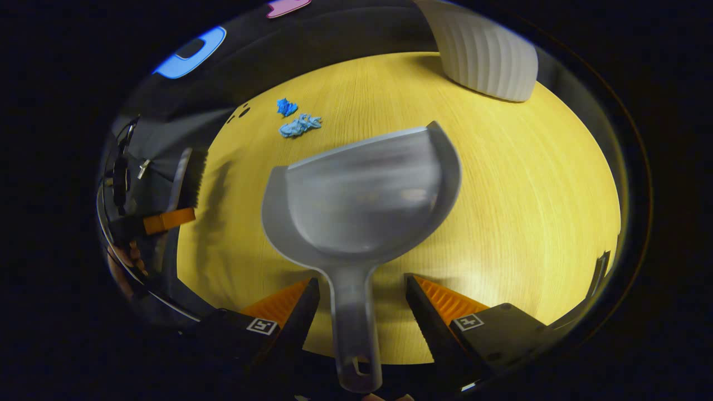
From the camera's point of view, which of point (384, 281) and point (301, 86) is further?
point (301, 86)

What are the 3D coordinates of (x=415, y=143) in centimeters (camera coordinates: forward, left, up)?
(18.4, -6.6, 7.8)

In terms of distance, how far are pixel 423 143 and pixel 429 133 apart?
1.9 centimetres

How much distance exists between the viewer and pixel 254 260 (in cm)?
20.9

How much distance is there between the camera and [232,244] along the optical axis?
0.24 m

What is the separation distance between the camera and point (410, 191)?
167 millimetres

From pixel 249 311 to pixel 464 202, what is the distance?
7.98 inches

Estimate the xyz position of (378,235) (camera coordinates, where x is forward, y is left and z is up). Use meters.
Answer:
(0.161, -0.019, -0.032)

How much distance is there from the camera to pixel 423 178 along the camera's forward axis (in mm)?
167

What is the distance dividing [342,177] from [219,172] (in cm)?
35.8

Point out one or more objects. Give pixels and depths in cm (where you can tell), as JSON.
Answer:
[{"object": "grey dustpan", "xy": [362, 195], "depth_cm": 18.2}, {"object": "white ribbed garbage bin", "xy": [484, 55]}]

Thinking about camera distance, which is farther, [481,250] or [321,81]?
[321,81]

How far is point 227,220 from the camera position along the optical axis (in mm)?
261

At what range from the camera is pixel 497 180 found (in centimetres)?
14.4

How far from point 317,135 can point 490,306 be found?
1.097ft

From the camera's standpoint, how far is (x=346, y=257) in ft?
0.52

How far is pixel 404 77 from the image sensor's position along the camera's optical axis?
26.6 centimetres

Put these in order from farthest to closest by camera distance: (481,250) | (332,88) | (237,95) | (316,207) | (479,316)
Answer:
1. (237,95)
2. (332,88)
3. (316,207)
4. (481,250)
5. (479,316)
